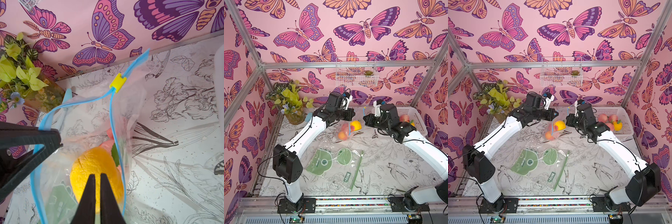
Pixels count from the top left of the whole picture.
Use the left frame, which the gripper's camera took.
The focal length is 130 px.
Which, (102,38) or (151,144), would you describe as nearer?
(151,144)

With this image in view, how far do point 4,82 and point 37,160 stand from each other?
0.473 m

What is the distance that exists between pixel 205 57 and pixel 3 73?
0.629 m

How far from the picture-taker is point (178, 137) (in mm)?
330

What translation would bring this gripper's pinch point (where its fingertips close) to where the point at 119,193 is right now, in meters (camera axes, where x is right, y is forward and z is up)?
(0.019, 0.044, -0.033)

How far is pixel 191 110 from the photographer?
1.111ft

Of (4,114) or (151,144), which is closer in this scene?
(151,144)

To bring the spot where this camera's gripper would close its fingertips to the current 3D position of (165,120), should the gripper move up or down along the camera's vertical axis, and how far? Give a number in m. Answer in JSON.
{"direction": "up", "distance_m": 0.028}

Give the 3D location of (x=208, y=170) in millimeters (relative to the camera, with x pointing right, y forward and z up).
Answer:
(196, 287, -112)

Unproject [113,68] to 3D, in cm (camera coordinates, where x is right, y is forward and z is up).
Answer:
(0.2, 50.9, 16.3)

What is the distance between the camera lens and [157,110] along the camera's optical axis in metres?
0.374

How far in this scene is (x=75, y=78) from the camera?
605mm

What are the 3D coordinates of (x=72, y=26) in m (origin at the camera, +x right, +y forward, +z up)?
(-0.139, 0.420, 0.279)

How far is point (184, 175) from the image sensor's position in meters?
0.300

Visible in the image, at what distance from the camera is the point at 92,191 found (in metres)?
0.076

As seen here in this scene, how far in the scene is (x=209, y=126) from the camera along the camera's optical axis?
313mm

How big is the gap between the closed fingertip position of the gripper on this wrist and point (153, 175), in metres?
0.272

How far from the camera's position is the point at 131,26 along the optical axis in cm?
40.6

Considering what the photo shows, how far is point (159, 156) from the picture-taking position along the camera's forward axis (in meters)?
0.334

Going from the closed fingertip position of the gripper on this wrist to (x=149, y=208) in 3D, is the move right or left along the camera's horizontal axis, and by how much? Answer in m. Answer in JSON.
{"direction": "right", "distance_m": 0.094}

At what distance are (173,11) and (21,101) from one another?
55.5cm

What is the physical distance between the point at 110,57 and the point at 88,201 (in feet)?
1.739

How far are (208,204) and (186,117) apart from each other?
16.8cm

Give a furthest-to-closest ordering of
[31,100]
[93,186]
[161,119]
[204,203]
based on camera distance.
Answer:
1. [31,100]
2. [161,119]
3. [204,203]
4. [93,186]

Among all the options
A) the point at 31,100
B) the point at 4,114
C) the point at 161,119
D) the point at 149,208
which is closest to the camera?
the point at 149,208

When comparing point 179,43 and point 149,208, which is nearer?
point 149,208

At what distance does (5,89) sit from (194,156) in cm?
66.6
